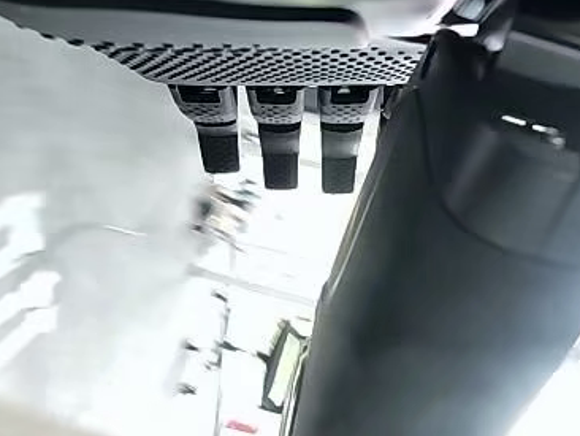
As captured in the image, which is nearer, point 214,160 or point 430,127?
point 430,127

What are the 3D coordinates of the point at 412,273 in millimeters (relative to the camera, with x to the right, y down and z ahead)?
(16, 7, 63)

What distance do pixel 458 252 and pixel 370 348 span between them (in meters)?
0.021

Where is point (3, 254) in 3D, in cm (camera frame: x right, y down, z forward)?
(-62.3, 7.6, 110.5)

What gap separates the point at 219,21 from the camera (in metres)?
0.063

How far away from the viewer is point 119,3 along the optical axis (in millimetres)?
62

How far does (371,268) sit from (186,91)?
0.096 metres

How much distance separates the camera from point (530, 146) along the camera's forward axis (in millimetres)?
51

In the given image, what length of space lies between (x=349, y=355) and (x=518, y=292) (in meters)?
0.027

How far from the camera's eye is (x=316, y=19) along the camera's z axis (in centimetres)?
6.1

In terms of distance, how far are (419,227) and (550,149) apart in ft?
0.059

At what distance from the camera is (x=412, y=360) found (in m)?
0.069

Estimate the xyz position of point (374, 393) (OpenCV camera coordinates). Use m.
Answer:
(0.013, 0.026, 0.075)

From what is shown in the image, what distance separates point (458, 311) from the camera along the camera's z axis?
6.3 centimetres

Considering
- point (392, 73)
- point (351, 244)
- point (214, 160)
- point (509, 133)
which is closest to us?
point (509, 133)

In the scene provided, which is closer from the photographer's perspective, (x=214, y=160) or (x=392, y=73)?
(x=392, y=73)

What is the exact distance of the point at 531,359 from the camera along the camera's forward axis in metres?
0.065

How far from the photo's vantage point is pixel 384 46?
8.0cm

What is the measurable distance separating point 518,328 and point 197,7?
59 mm

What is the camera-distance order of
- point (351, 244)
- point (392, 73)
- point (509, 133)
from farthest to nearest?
point (392, 73)
point (351, 244)
point (509, 133)

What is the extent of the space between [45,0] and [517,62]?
0.195 ft

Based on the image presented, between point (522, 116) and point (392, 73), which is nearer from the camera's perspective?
point (522, 116)

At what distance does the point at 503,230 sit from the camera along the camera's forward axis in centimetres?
5.6
